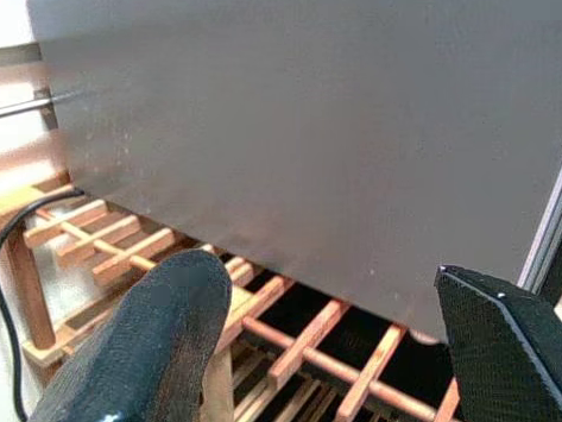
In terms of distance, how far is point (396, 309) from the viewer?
1.021 feet

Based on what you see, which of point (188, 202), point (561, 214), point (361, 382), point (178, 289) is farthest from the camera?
point (188, 202)

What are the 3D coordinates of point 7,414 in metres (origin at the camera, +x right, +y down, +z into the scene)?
(-0.303, 0.225, 0.525)

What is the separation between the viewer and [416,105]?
245 millimetres

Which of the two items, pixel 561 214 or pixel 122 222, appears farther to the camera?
pixel 122 222

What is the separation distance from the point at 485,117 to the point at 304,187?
119mm

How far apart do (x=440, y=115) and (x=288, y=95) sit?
0.090 meters

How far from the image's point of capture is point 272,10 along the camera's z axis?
10.54 inches

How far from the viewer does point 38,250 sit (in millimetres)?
479

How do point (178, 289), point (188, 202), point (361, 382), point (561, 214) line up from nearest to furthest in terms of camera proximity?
point (178, 289) < point (561, 214) < point (361, 382) < point (188, 202)

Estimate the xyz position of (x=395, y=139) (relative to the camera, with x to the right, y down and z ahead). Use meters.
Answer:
(0.061, -0.038, 0.259)

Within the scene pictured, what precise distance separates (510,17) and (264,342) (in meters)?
0.231

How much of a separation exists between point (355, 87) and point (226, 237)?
6.64 inches

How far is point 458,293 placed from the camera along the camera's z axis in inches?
3.65

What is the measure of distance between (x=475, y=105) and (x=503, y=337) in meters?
0.180

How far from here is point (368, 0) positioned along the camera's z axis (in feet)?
0.776

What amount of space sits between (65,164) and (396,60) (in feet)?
1.228

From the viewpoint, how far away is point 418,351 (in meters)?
0.323

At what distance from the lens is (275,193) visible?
32.8cm

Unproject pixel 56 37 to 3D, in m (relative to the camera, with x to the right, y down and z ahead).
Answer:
(-0.177, -0.137, 0.386)

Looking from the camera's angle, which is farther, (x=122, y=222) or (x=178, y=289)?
(x=122, y=222)

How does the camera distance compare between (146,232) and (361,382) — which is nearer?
(361,382)

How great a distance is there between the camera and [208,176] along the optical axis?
35.9 centimetres
